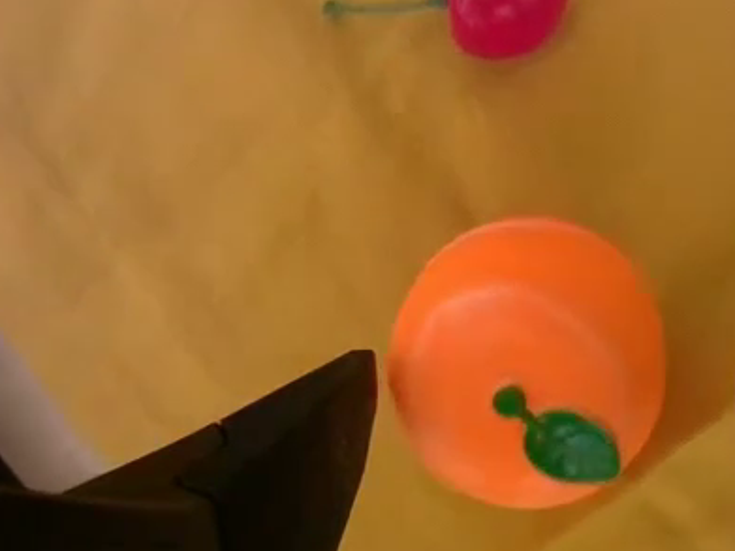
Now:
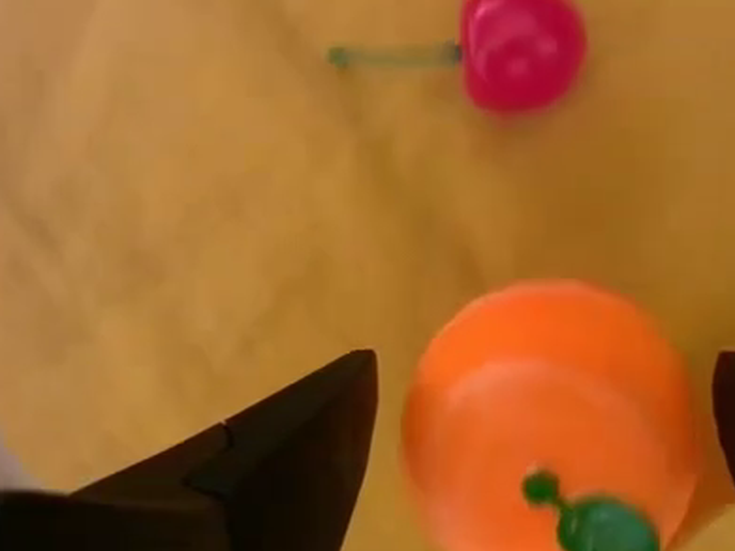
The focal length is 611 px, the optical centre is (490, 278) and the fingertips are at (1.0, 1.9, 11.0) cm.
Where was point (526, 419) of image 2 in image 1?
[499, 342]
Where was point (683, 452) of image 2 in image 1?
[649, 379]
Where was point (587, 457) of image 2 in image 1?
[552, 376]
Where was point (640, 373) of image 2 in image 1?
[610, 304]
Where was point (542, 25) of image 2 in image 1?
out of view
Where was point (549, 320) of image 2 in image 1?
[527, 255]
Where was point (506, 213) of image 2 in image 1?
[493, 153]
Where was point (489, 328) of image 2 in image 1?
[470, 262]
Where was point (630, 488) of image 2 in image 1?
[593, 405]
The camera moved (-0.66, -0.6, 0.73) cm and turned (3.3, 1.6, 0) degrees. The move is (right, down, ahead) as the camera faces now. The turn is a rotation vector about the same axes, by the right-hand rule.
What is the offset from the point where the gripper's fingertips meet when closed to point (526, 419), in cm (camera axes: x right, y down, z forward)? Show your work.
Same point in image 1: (499, 342)
Lens distortion: small
With the camera's turn undone = (499, 342) rotated by (-3.3, -1.6, 0) degrees = (482, 378)
Disparity in x = 482 − 526 = -44 px
Pixels from centre = 482 − 490 = -8 px
Depth = (focal length × move right − pixels from centre × move ahead) / disparity = (611 × (-0.66) − (-8) × 0.73) / (-44) = (-403.26 − (-5.84)) / (-44) = -397.42 / (-44) = 9.0 cm
Right of the camera = (x − centre x) × depth / focal length = (526 − 490) × 9.0 / 611 = 0.5 cm
Down from the camera = (y − centre y) × depth / focal length = (419 − 278) × 9.0 / 611 = 2.1 cm
Offset = (right, down, depth) − fingertips = (0.5, 2.1, 9.0) − (1.0, 1.9, 11.0) = (-0.5, 0.2, -2.0) cm
Between the fingers? yes
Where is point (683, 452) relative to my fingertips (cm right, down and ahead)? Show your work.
Same point in image 1: (649, 379)
Lens distortion: small
With the camera's turn undone = (649, 379) rotated by (-3.3, -1.6, 0) degrees = (633, 415)
Disparity in x = 633 − 683 = -50 px
Pixels from centre = 633 − 490 = 143 px
Depth = (focal length × move right − pixels from centre × move ahead) / disparity = (611 × (-0.66) − 143 × 0.73) / (-50) = (-403.26 − 104.39) / (-50) = -507.65 / (-50) = 10.2 cm
Right of the camera = (x − centre x) × depth / focal length = (683 − 490) × 10.2 / 611 = 3.2 cm
Down from the camera = (y − centre y) × depth / focal length = (452 − 278) × 10.2 / 611 = 2.9 cm
Offset = (right, down, depth) − fingertips = (3.2, 2.9, 10.2) − (1.0, 1.9, 11.0) = (2.2, 1.0, -0.8) cm
Between the fingers? maybe
